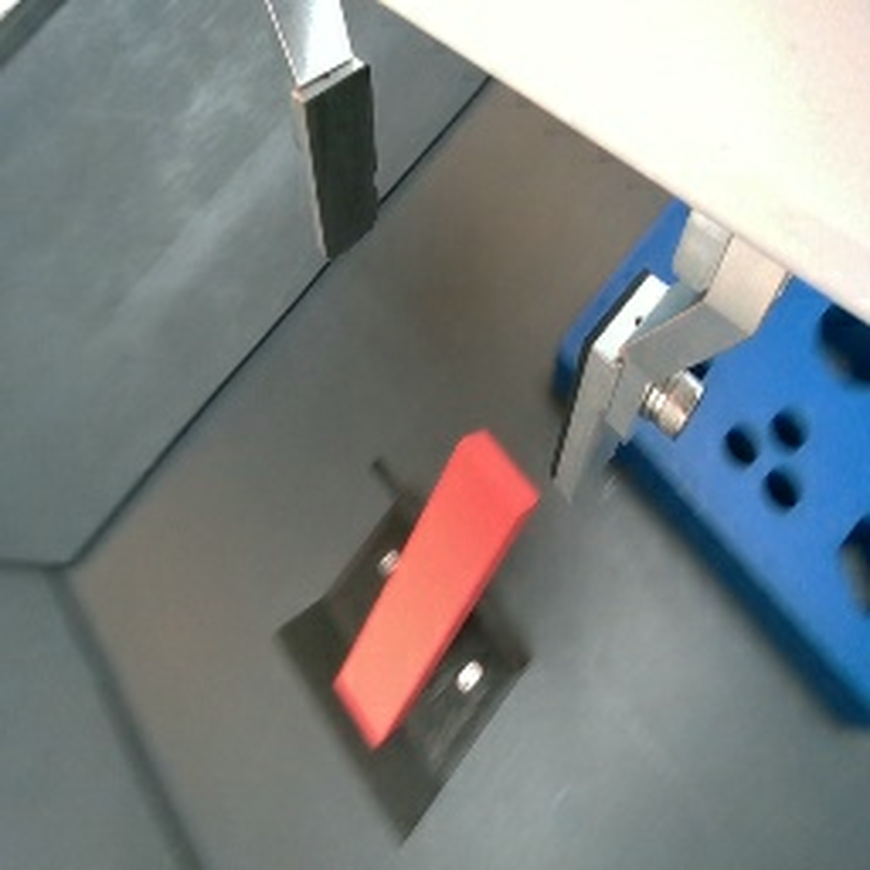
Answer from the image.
### To blur out the part of the blue board at <773, 474> for privacy, which half of the image should I blur, left or right?
Right.

### To slide the blue board at <773, 474> away from the centre of the photo, which side of it should you push on, left or right?
Left.

